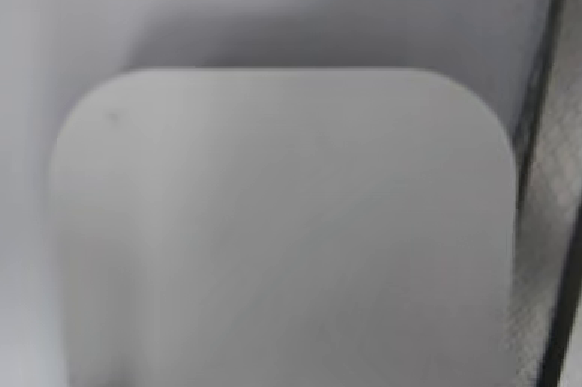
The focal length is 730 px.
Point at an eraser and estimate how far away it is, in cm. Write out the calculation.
Pixel: (287, 375)
Edge pixels: (69, 378), (507, 378)
Size in pixels = 507 - 69 = 438 px
Real size ~ 6.2 cm
Depth = focal length * real size / size in pixels = 730 * 6.2 / 438 = 10.3 cm
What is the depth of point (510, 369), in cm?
14.7
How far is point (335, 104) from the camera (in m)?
0.093
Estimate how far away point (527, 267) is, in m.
0.139
